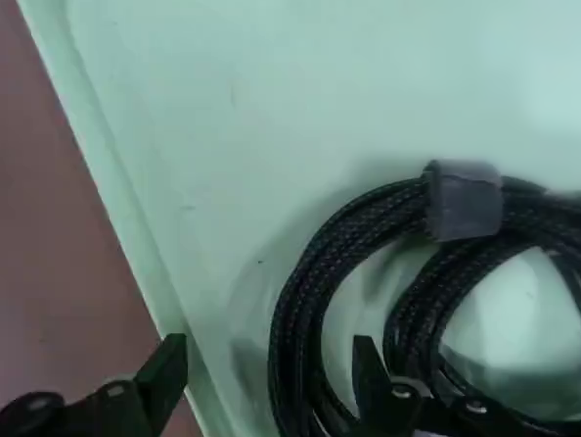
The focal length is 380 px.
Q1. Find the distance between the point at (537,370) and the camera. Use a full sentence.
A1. The camera sees the point at (537,370) at a depth of 16.3 centimetres.

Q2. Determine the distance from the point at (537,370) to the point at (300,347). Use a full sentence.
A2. The point at (300,347) lies at a distance from the point at (537,370) of about 10.5 centimetres.

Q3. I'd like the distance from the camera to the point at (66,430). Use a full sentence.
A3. The distance from the camera to the point at (66,430) comes out to 9.4 centimetres.

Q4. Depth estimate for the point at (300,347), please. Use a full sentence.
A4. From the look of it, the point at (300,347) is 15.2 centimetres from the camera.

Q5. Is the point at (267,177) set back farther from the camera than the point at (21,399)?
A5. yes

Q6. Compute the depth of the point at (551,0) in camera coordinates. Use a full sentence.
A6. Measured from the camera, the point at (551,0) is 13.8 centimetres away.

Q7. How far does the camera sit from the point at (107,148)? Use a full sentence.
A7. The distance from the camera to the point at (107,148) is 15.2 centimetres.

